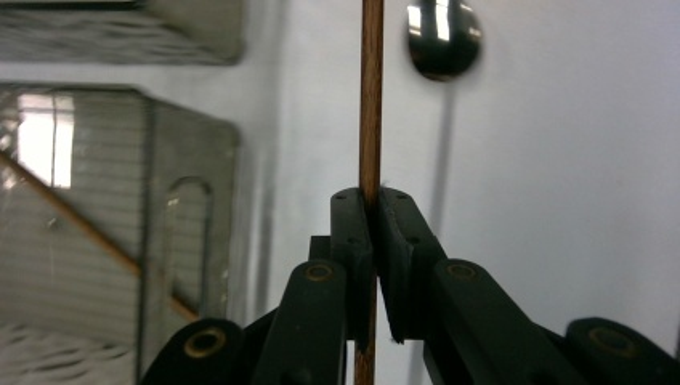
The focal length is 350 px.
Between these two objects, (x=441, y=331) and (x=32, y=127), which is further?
(x=32, y=127)

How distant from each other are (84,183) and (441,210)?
22.8 centimetres

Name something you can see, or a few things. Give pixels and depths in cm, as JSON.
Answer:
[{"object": "thin brown chopstick", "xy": [371, 89], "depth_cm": 8.1}]

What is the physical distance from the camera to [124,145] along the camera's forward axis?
22.0 centimetres

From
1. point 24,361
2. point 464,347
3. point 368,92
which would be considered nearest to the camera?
point 464,347

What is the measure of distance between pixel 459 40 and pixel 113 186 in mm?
225

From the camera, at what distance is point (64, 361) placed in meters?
0.228

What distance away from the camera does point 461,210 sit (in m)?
0.182

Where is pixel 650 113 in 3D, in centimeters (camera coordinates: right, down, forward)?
(14.6, -3.8, 16.3)

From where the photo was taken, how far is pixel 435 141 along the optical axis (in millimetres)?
183

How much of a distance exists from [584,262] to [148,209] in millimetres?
201

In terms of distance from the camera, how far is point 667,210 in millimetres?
163

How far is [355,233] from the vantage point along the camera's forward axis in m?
0.075

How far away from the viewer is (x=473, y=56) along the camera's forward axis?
17.6 centimetres

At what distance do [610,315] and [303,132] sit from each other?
7.19 inches

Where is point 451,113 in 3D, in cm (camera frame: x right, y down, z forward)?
(5.8, -4.2, 18.1)

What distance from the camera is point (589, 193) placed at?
6.68 inches

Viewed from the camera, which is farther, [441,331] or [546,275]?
[546,275]
